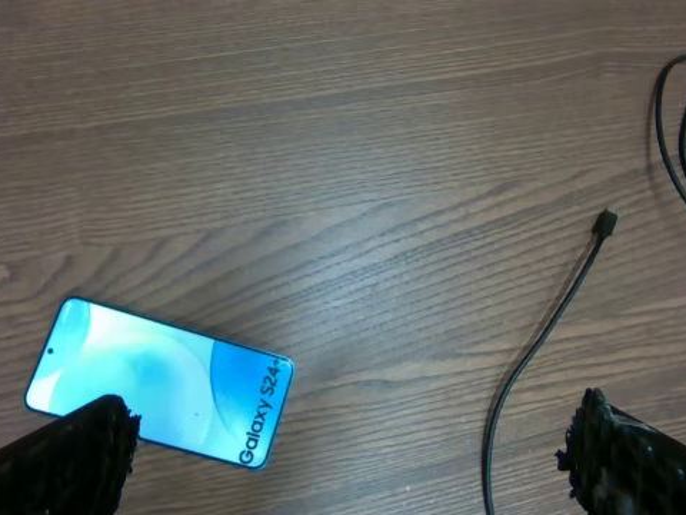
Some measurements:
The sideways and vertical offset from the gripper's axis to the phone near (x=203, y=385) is 10 cm to the left and 14 cm down.
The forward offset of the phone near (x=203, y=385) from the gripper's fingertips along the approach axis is 17 cm.
